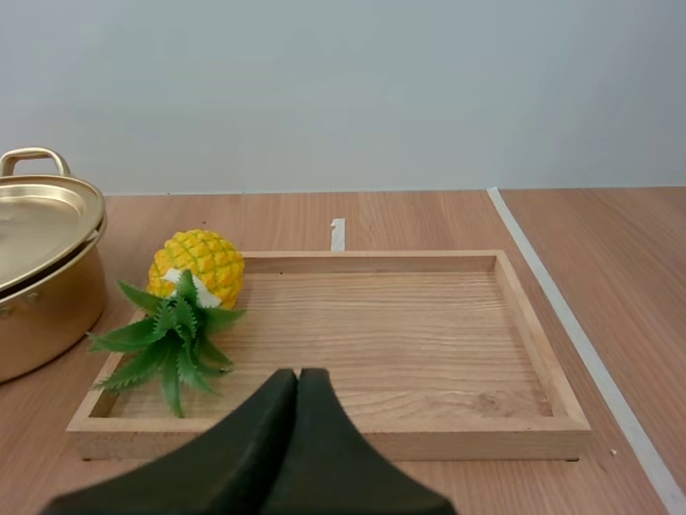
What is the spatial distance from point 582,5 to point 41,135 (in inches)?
20.81

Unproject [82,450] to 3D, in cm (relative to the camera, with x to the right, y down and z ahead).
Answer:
(-13.6, 10.1, 23.3)

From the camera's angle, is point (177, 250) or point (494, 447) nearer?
point (494, 447)

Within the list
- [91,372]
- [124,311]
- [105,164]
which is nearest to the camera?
[91,372]

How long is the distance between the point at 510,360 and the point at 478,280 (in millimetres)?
81

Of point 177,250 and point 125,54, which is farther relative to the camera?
point 125,54

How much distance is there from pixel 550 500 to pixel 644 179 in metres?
0.406

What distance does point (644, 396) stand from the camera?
0.258 meters

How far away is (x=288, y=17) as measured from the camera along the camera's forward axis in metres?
0.395

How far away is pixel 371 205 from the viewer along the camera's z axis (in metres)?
0.464

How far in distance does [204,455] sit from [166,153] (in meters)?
0.453

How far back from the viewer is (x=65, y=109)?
0.442m

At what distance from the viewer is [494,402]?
0.250 metres

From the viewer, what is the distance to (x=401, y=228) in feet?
1.386

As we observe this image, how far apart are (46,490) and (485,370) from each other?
24.4 centimetres

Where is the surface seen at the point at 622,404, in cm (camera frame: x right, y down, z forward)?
(16.3, 8.6, 25.4)

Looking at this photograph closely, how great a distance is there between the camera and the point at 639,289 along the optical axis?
339 mm

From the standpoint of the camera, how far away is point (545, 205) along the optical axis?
0.454m

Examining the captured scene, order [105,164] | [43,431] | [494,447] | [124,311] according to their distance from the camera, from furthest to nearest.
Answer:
[105,164] > [124,311] > [43,431] > [494,447]

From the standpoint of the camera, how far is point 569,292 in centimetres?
33.9

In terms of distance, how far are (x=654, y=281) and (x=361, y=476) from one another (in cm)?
37.6

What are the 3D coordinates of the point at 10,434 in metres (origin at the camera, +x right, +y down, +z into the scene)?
(-0.186, 0.099, 0.251)

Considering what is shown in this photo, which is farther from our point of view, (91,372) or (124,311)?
(124,311)
